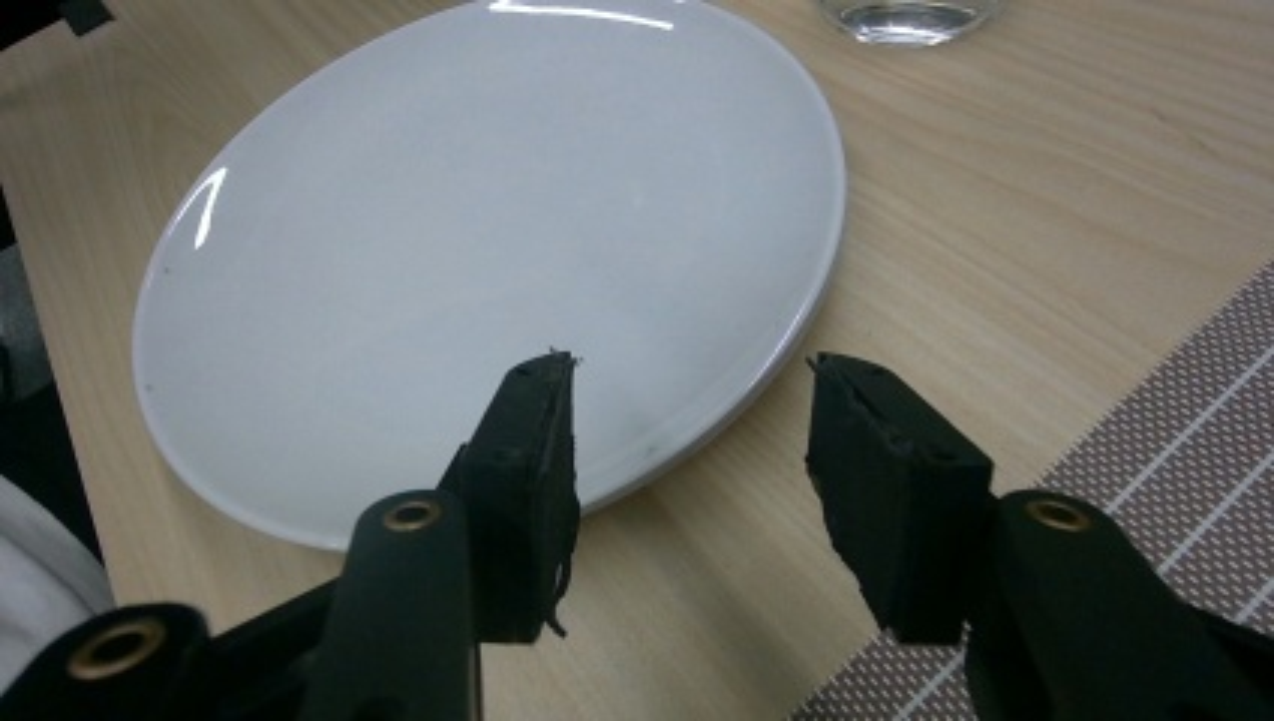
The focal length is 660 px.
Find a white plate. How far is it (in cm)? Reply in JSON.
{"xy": [545, 178], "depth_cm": 21.1}
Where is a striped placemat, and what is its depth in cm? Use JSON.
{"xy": [1170, 464], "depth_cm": 13.5}
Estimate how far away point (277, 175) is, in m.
0.219
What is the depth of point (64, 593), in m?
0.212
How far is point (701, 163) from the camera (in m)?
0.196
